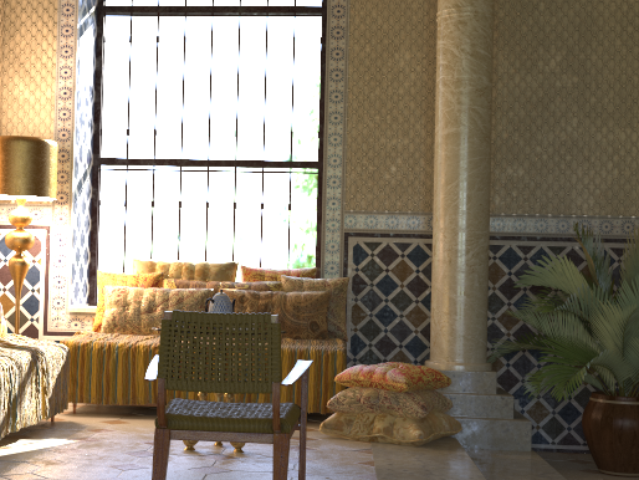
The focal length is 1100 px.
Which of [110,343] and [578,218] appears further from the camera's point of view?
[578,218]

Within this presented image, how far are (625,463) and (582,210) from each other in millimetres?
2891

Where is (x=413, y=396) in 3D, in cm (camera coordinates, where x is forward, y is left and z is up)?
(964, -81, -136)

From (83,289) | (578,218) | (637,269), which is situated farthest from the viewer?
(83,289)

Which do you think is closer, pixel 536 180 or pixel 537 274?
pixel 537 274

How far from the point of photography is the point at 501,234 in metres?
12.1

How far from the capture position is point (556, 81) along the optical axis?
12171mm

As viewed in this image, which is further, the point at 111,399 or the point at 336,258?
the point at 336,258

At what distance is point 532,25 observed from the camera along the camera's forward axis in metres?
12.2

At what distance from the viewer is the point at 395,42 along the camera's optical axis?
1223cm

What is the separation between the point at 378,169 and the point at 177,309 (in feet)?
8.91

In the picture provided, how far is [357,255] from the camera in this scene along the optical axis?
12.1 meters

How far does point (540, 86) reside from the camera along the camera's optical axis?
39.9 feet

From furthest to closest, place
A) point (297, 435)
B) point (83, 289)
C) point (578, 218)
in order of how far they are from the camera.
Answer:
point (83, 289)
point (578, 218)
point (297, 435)

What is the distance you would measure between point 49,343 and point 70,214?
8.17 feet

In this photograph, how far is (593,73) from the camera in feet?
39.9

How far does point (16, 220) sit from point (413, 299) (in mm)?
4337

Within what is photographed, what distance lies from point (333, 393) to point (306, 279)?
1.50m

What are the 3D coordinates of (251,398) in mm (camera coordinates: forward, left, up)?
(10735, 665, -1551)

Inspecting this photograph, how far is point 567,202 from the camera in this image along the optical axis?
39.8 ft

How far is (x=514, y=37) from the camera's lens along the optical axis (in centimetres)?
1220

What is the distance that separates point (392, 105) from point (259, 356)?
6914 millimetres

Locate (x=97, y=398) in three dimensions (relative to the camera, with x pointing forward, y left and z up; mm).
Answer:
(10798, 2204, -1575)
